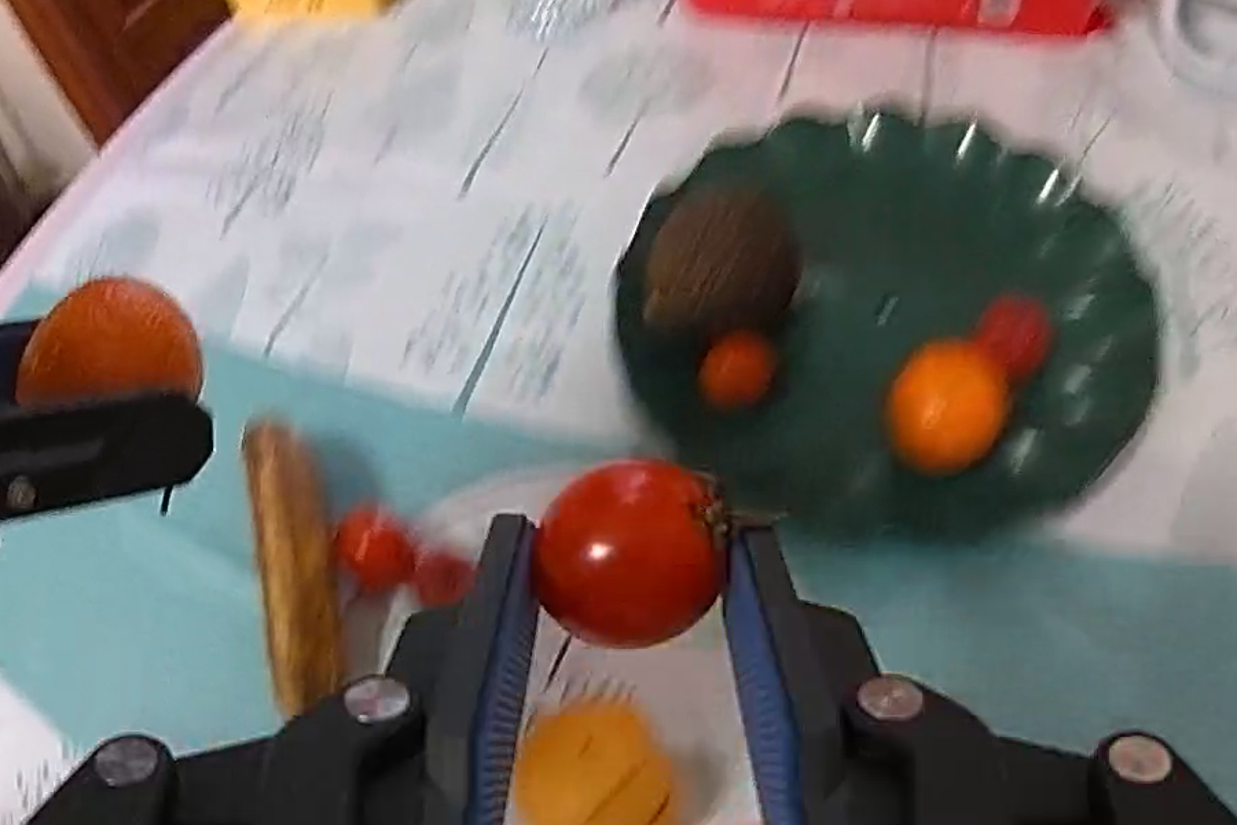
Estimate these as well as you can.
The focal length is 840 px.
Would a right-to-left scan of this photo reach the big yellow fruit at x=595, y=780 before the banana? Yes.
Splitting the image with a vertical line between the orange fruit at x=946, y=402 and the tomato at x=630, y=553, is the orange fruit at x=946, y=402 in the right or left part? Right.
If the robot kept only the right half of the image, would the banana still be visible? No.
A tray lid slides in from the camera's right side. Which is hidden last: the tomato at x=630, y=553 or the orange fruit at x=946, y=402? The tomato.
